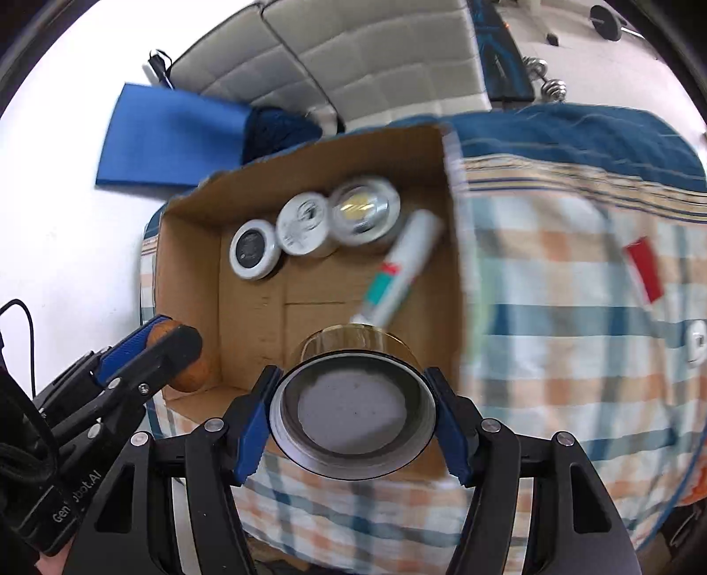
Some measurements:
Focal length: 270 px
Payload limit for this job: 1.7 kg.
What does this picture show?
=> A robot gripper holds a round container with a pale end over an open cardboard box that has several small containers and a white tube in it.
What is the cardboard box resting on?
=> A cloth-covered surface
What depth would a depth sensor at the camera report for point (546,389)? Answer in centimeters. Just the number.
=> 20.7
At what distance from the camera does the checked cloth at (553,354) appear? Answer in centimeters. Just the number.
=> 20.6
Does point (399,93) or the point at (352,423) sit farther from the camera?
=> point (399,93)
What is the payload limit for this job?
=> 1.7 kg
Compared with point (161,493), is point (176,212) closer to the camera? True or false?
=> False
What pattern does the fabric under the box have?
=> A plaid check
